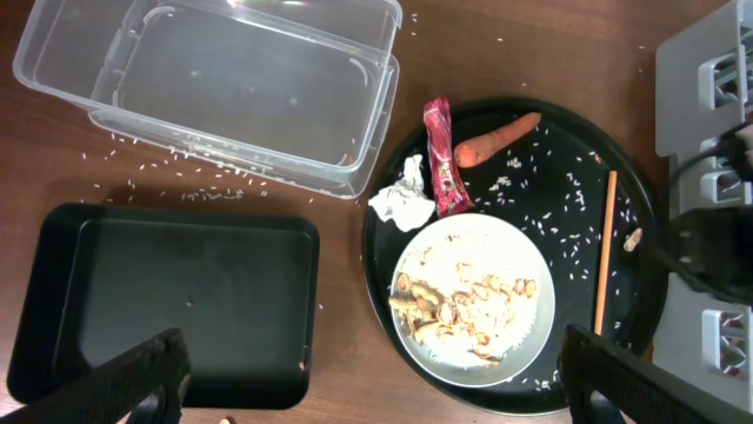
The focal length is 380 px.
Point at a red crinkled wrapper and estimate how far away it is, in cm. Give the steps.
Pixel: (451, 194)
Edges: (429, 102), (456, 212)
Apparent size = √((456 - 429)² + (212 - 102)²) = 113 px
Physical size ≈ 12.9 cm
Depth = focal length × physical size / apparent size = 380 × 12.9 / 113 = 43.4 cm
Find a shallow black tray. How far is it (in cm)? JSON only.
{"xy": [142, 271], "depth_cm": 40.5}
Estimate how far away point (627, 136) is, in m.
0.50
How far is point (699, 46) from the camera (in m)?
0.46
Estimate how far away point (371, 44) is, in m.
0.46
